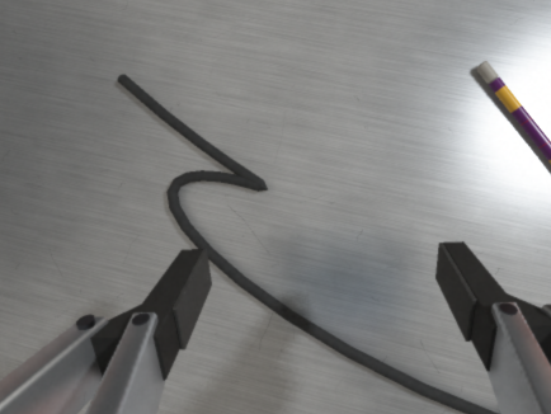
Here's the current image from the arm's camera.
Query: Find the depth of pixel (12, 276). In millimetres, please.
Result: 274 mm
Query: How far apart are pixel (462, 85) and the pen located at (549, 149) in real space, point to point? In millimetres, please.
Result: 62 mm
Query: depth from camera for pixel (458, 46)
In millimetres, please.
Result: 223 mm
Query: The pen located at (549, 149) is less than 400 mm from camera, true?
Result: yes
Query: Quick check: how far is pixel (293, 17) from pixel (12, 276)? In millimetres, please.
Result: 248 mm
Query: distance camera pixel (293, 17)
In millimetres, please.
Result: 244 mm
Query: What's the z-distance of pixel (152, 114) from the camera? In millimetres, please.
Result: 260 mm
